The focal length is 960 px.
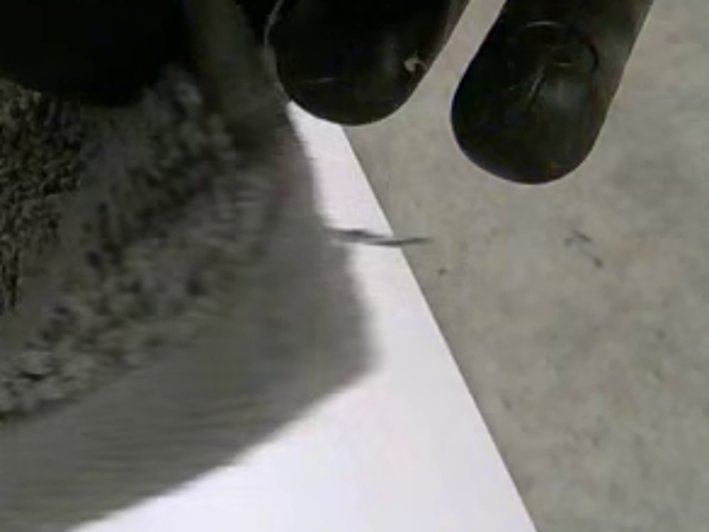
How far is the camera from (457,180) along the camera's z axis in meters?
0.623

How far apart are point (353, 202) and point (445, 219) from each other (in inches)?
2.47

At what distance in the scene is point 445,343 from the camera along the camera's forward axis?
2.135 feet

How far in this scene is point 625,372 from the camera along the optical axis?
61.3 centimetres

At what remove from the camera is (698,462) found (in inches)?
24.03

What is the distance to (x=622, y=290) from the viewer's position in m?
0.602

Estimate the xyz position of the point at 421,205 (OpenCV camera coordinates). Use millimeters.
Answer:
(42, -40, 636)

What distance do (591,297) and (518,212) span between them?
0.067m

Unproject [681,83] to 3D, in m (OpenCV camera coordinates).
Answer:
(0.183, -0.104, 0.563)

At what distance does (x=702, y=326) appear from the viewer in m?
0.591

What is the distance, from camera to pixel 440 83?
611mm

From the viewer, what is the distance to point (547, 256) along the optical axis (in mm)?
614

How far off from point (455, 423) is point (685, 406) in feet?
0.443

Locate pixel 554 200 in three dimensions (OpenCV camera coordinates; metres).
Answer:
(0.121, -0.041, 0.604)

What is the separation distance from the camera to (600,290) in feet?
1.992
